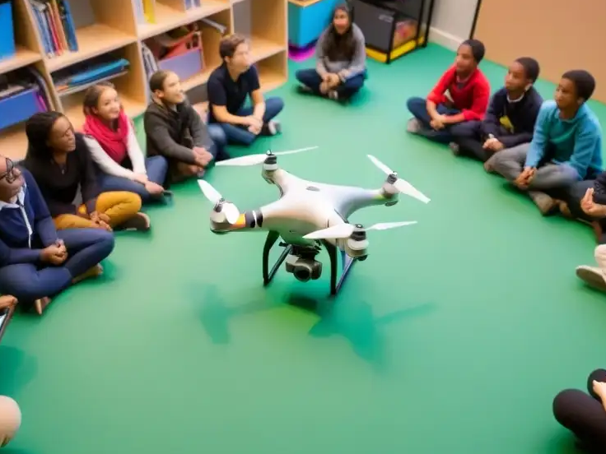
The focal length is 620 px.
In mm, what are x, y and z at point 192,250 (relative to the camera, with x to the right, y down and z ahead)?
(-540, 116, 3048)

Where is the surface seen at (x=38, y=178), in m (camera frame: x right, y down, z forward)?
(-1.18, -0.22, 2.83)

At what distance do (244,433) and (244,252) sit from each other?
1.01 m

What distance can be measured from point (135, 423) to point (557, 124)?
2562mm

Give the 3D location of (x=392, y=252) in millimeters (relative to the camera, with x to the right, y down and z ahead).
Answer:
(444, 129, 3050)

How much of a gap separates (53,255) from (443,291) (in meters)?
1.72

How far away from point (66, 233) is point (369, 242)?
56.0 inches

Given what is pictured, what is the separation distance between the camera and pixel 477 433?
2.28 metres

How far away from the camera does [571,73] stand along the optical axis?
3096mm

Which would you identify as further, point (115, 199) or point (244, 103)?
point (244, 103)

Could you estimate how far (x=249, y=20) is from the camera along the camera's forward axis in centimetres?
449

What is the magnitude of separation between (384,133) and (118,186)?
5.61 ft

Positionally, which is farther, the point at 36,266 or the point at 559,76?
the point at 559,76

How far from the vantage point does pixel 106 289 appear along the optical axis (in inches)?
111

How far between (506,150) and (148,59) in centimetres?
218

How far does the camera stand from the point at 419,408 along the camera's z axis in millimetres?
2364

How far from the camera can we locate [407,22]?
188 inches

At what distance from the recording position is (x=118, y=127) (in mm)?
3170

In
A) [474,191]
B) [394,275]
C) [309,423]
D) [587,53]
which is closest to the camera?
[309,423]

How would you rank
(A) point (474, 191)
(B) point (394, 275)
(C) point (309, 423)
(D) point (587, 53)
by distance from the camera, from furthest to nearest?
(D) point (587, 53)
(A) point (474, 191)
(B) point (394, 275)
(C) point (309, 423)

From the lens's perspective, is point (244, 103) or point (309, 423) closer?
point (309, 423)

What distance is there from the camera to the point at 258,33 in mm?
4482

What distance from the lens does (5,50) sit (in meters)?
3.22
